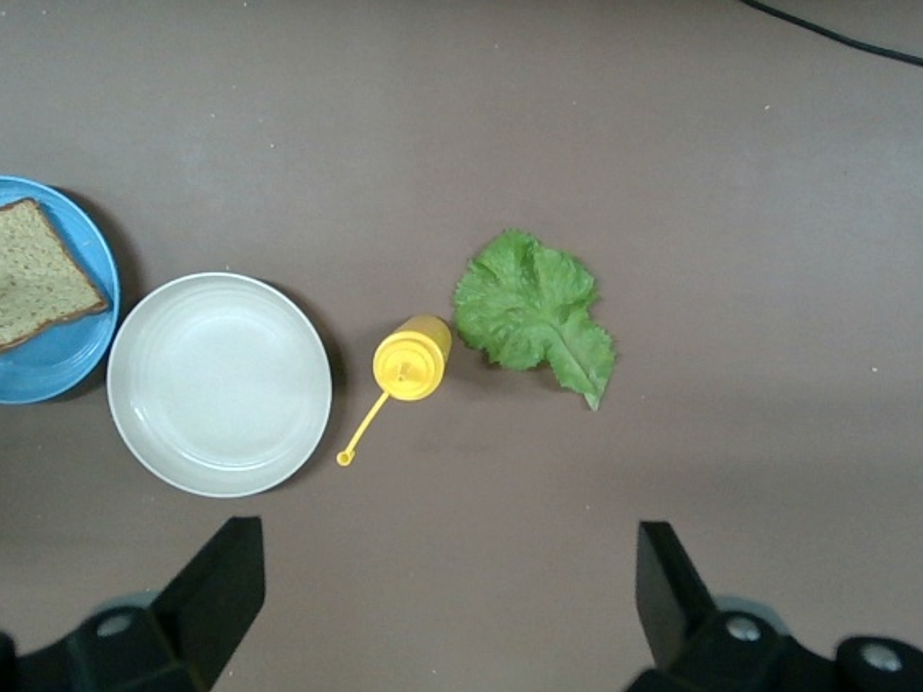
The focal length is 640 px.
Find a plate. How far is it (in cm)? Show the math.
Location: (220, 382)
Endpoints: (108, 384), (331, 384)
Size in the image = 331 - 108 = 223 px
Real size ≈ 19.5 cm
Depth = focal length × real size / size in the image = 640 × 19.5 / 223 = 56.0 cm
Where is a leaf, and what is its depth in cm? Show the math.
Location: (524, 296)
Endpoints: (465, 277), (612, 344)
Size in the image = √((612 - 465)² + (344 - 277)²) = 162 px
Real size ≈ 14.1 cm
Depth = focal length × real size / size in the image = 640 × 14.1 / 162 = 55.7 cm
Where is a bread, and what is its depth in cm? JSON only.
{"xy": [25, 284], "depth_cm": 53.5}
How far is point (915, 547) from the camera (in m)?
0.577
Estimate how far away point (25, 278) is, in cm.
53.6
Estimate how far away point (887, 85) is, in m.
0.546
